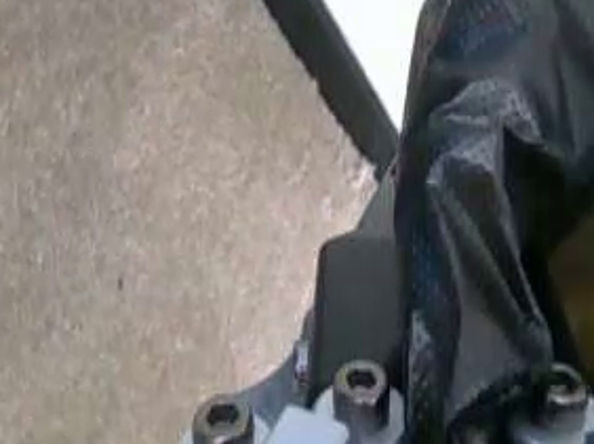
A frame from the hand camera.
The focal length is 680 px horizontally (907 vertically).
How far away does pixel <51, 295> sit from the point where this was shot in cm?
About 44.3 cm.

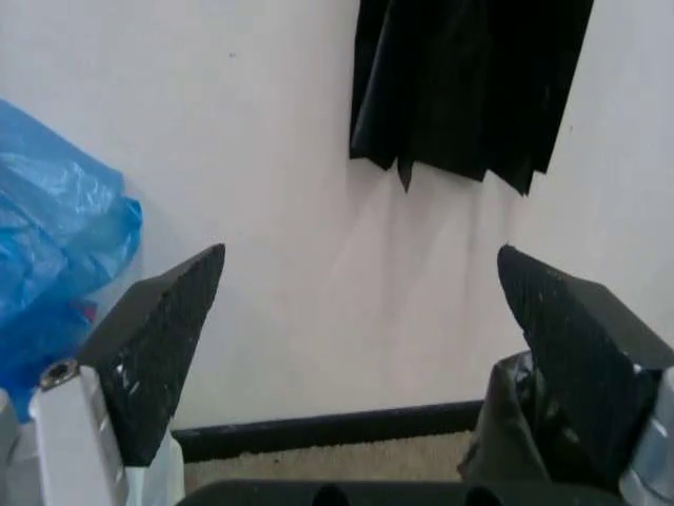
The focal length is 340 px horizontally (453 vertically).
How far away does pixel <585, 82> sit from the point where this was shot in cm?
About 49.1 cm.

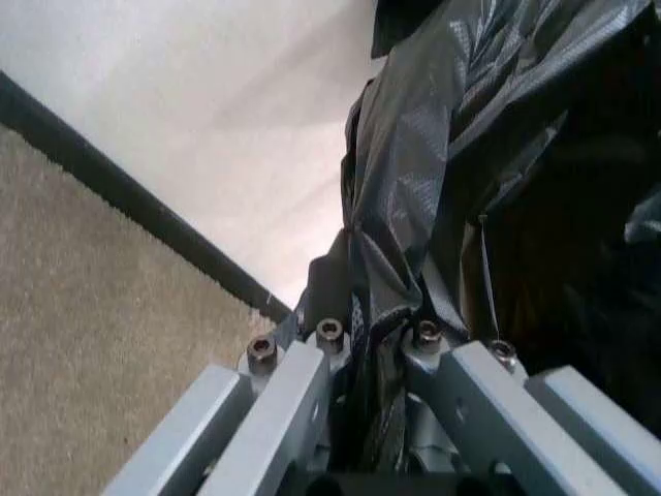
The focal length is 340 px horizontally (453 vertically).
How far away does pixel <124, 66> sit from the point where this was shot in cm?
About 33.0 cm.

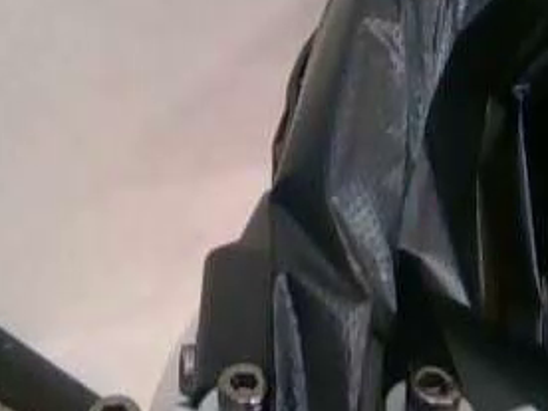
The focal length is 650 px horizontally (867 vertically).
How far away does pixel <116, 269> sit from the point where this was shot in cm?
About 41.9 cm.

